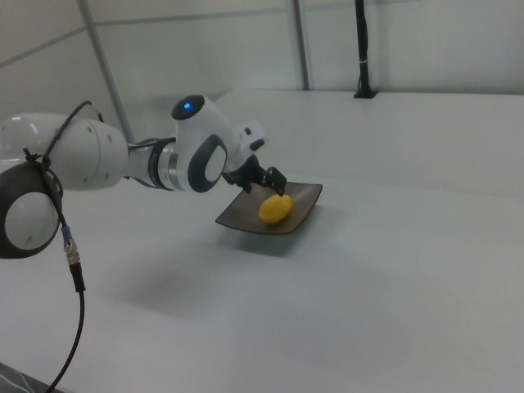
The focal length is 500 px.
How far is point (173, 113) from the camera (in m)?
0.923
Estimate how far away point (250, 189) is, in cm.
121.1
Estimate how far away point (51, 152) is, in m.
0.646
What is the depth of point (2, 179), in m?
0.569
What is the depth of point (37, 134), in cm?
63.5
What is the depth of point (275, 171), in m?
1.085
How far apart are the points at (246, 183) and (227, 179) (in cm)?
5.3
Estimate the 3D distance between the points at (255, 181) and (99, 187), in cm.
43.3
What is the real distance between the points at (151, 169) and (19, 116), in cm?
31.8
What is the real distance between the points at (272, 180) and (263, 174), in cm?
2.4
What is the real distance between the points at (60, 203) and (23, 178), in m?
0.055
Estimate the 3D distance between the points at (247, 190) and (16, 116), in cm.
62.9
